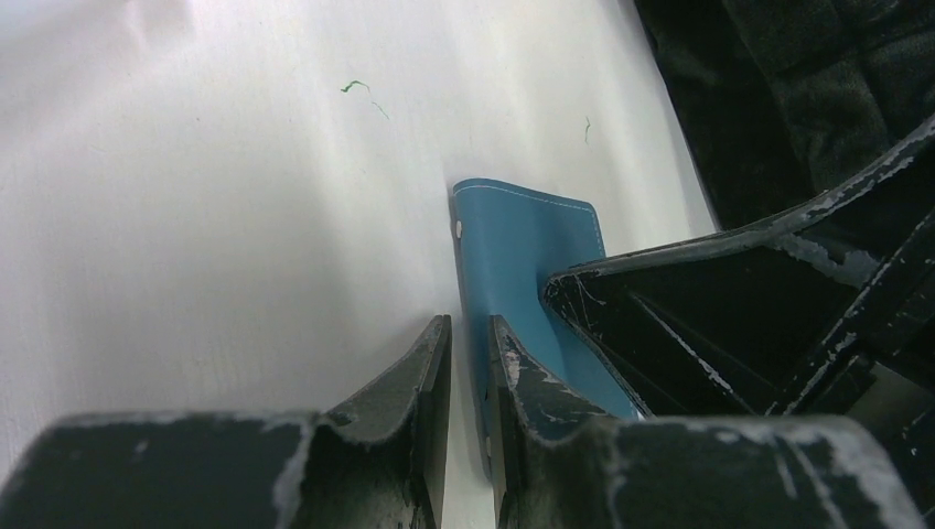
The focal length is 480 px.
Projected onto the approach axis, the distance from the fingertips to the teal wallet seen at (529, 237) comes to 1.5 in.
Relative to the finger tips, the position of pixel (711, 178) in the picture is higher.
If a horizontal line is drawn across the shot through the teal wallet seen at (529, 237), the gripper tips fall below it.
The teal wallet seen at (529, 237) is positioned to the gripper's right.
